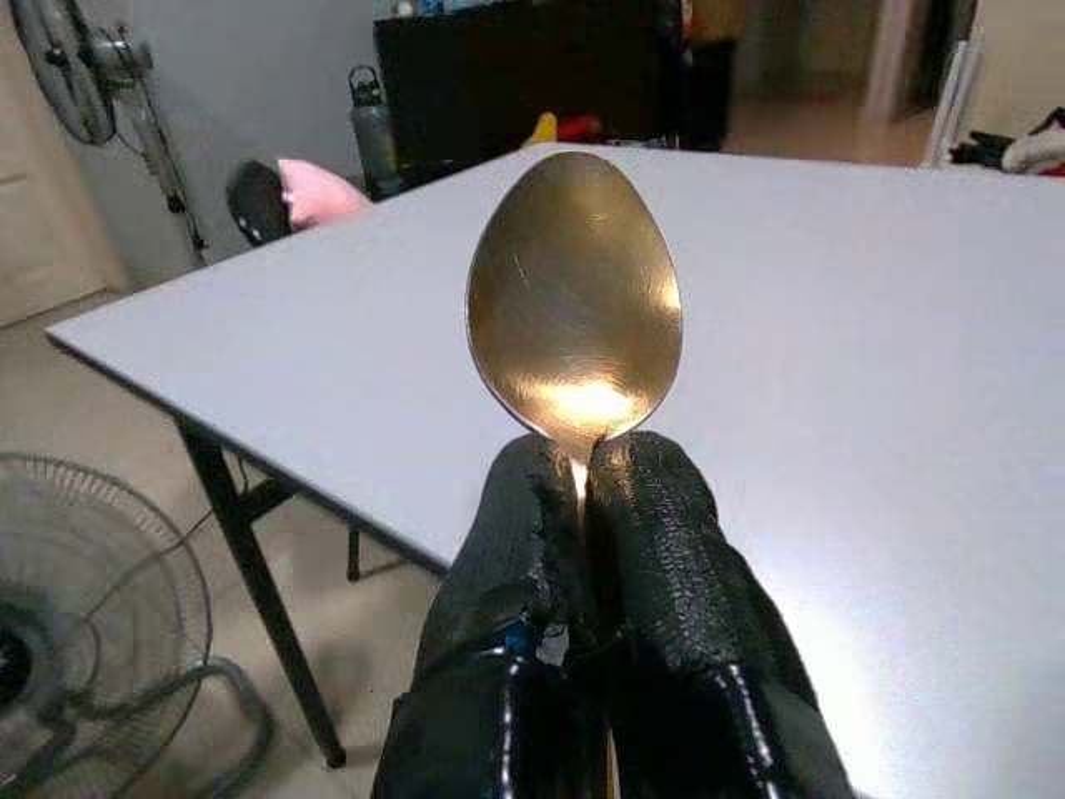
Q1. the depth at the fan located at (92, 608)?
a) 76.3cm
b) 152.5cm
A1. a

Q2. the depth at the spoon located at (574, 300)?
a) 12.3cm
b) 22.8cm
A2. a

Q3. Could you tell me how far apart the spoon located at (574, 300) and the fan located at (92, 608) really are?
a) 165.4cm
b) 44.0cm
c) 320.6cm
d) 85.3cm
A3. d

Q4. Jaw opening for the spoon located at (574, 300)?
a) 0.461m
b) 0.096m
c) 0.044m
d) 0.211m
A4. c

